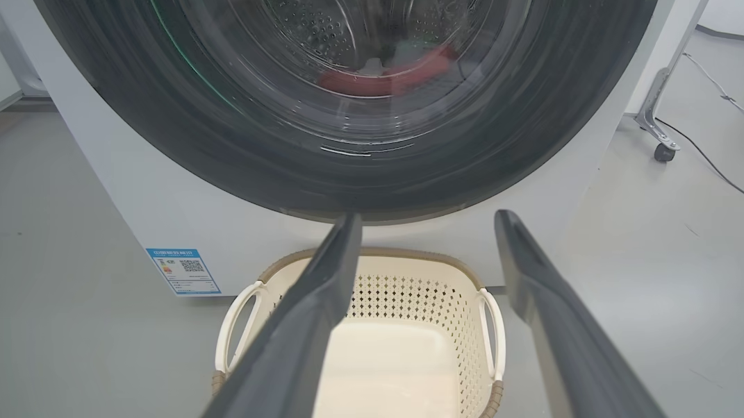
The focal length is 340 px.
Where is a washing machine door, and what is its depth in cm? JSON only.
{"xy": [588, 56], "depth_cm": 28.9}
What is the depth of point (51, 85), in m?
0.279
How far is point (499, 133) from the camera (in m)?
0.339
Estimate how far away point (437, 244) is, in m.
0.480
